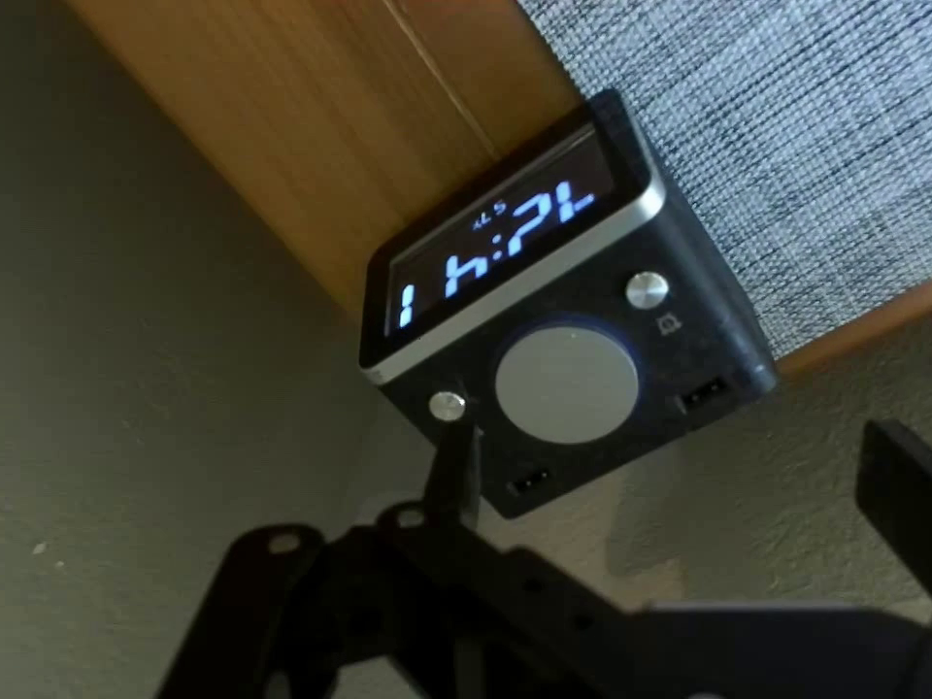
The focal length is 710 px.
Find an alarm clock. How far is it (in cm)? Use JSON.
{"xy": [534, 314], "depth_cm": 19.1}
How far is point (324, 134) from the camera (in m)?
0.230
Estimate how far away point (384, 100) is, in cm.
22.4
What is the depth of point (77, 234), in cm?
45.7
